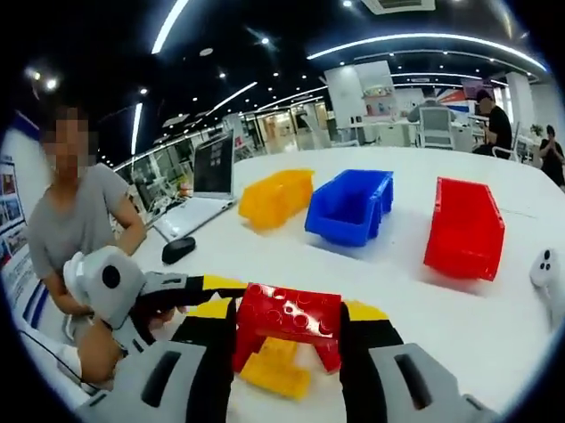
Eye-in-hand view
> Measure how far the red block located at <287, 319> and the yellow block located at <274, 370> are from each other.
Approximately 0.089m.
> Between the white worktop located at <398, 283> and the point at <379, 296>, what's the distance?
Just about 0.033m.
> The red block located at <287, 319>: less than 0.06m from camera? Return a boolean.
False
> Which is the far one, the white worktop located at <398, 283> or the yellow block located at <274, 370>?
The white worktop is more distant.
